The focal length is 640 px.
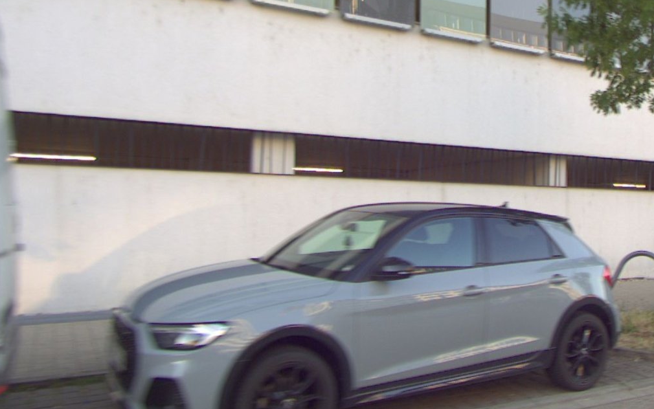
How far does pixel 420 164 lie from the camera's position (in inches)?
623

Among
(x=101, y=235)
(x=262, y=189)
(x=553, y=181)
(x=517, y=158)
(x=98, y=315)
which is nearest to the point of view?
(x=98, y=315)

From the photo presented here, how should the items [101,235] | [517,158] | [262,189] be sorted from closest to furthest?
[101,235] < [262,189] < [517,158]

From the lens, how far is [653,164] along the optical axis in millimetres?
14154

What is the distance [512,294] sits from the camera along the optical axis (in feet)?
15.1

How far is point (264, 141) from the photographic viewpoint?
9.45 metres

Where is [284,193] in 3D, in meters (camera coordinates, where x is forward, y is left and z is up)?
(9.35, 0.57, 0.16)

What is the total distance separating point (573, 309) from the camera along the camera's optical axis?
4.89m

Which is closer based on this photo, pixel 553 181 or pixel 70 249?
pixel 70 249

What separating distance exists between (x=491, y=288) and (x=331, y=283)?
1.28 metres

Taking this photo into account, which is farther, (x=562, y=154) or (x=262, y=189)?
(x=562, y=154)

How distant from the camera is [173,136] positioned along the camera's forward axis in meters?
11.3

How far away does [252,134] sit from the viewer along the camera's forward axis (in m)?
9.39

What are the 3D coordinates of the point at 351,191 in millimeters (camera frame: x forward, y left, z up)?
(9738, -396, 182)

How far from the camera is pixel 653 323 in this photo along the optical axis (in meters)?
6.52

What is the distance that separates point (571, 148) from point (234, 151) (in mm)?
7014

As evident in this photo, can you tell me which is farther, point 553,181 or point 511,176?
point 511,176

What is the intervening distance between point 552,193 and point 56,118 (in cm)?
806

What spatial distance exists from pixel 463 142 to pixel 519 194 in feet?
4.78

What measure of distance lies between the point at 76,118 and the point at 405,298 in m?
6.62

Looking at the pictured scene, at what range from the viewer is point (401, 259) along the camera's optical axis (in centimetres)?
404

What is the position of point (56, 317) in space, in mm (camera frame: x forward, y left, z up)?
(7767, 2992, -1222)

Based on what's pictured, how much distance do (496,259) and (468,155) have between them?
9197 millimetres
